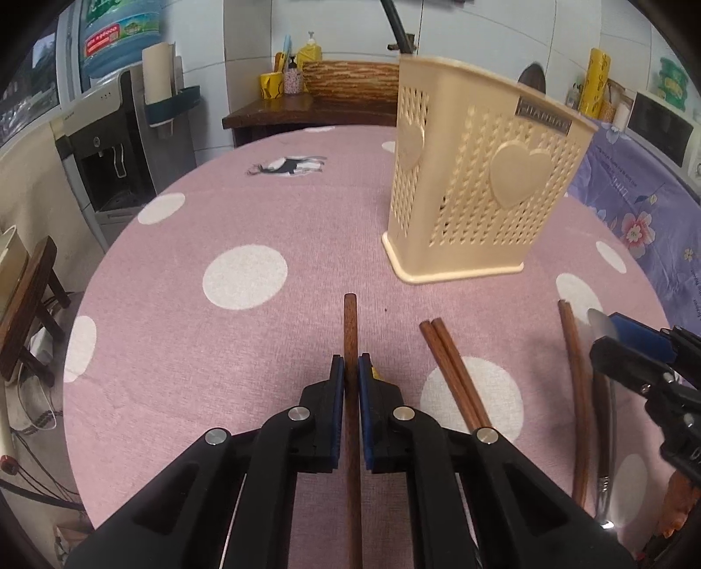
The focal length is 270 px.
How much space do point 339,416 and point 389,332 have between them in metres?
0.10

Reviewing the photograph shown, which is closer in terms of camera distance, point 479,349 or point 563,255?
point 479,349

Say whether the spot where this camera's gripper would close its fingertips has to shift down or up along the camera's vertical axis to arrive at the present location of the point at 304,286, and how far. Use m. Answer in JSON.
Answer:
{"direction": "up", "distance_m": 0.040}

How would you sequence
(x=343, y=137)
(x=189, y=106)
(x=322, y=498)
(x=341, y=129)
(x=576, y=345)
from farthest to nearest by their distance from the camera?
(x=189, y=106) > (x=341, y=129) > (x=343, y=137) > (x=576, y=345) > (x=322, y=498)

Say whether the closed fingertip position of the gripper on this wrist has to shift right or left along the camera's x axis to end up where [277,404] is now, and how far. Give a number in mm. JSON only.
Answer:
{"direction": "left", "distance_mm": 41}

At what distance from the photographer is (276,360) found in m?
0.15

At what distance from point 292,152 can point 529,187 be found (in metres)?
0.33

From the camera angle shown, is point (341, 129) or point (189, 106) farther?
point (189, 106)

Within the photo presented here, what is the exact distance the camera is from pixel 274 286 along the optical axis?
19.2cm

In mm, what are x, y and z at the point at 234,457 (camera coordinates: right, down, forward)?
(-34, 48, 63)

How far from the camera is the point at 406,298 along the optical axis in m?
0.19

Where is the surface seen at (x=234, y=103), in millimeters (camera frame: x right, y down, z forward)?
(-366, -597, 626)

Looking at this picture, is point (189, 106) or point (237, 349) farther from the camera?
point (189, 106)

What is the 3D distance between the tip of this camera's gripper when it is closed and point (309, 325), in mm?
52

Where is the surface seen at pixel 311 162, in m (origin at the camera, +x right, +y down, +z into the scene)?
(-0.055, -0.180, 0.335)

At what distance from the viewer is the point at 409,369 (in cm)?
15.5

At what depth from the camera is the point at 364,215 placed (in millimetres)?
255

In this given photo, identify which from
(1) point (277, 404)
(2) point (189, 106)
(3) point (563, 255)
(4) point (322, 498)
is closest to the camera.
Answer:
(4) point (322, 498)

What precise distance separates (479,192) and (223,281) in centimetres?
19.2

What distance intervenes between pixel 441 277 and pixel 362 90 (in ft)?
2.11

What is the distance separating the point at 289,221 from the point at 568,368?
0.906 feet

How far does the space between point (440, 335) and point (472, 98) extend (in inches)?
5.52

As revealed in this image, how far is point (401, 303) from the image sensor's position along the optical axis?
0.19 m

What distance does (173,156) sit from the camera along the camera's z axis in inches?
23.97

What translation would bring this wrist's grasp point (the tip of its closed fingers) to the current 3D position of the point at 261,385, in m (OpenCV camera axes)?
(-0.052, 0.018, 0.013)

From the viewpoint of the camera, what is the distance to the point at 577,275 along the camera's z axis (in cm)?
22.4

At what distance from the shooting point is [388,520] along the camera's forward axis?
0.10 metres
